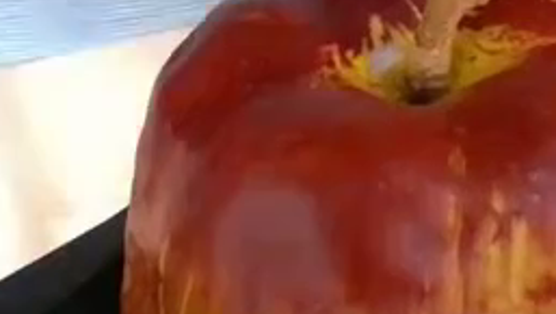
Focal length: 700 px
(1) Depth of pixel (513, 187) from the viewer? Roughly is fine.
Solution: 6 cm
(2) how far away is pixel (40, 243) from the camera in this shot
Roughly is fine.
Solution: 17 cm
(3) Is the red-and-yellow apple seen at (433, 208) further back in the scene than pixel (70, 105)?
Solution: No
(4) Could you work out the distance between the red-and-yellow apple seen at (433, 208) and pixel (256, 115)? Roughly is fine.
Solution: 2 cm
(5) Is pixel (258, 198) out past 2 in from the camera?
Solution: Yes
